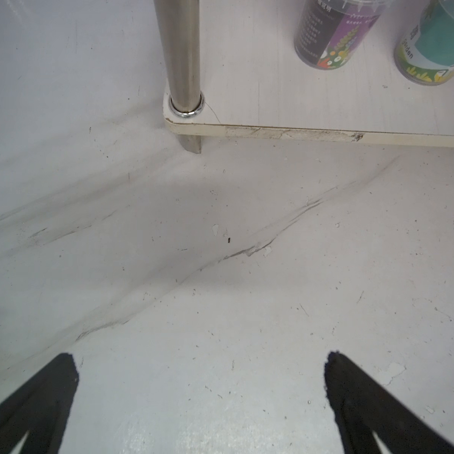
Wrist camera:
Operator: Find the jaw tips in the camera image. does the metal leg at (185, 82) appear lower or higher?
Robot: In the camera image, the metal leg at (185, 82) appears higher than the jaw tips.
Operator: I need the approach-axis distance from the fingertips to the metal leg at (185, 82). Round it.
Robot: About 0.15 m along the axis.
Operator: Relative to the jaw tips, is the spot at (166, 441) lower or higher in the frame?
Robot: The spot at (166, 441) is lower in the frame.
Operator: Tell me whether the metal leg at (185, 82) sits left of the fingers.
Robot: yes
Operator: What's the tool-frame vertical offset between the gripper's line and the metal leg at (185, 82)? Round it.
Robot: I'd say 0.09 m up.
